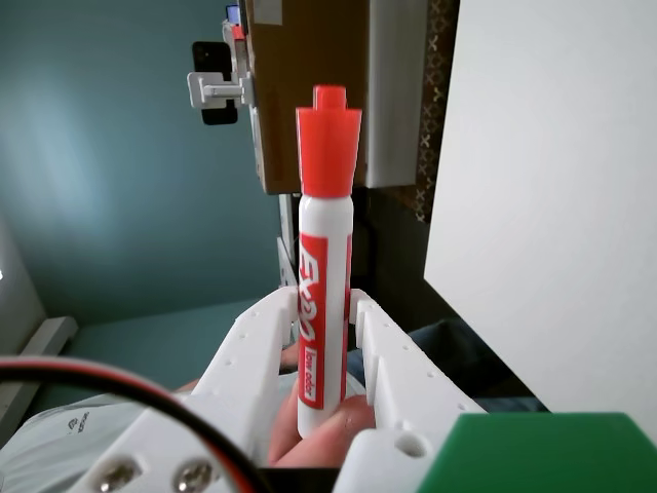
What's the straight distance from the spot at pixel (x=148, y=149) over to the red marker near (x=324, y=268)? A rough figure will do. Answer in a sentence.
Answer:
As the crow flies, the spot at pixel (x=148, y=149) to the red marker near (x=324, y=268) is 104 in.
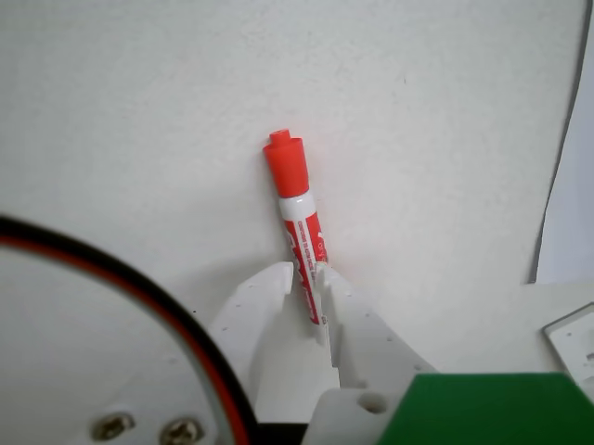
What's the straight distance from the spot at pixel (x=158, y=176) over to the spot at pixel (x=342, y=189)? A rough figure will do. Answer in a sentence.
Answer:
As the crow flies, the spot at pixel (x=158, y=176) to the spot at pixel (x=342, y=189) is 3 in.
